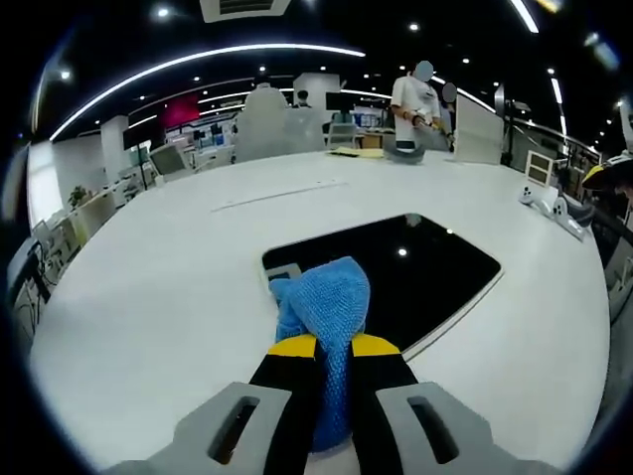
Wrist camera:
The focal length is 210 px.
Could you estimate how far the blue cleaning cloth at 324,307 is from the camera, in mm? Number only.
115
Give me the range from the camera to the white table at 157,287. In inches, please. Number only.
7.2
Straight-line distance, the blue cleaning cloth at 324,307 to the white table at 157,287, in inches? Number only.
7.8
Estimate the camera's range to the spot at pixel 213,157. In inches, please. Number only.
89.1
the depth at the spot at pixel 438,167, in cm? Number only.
65.8
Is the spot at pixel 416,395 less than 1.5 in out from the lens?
no
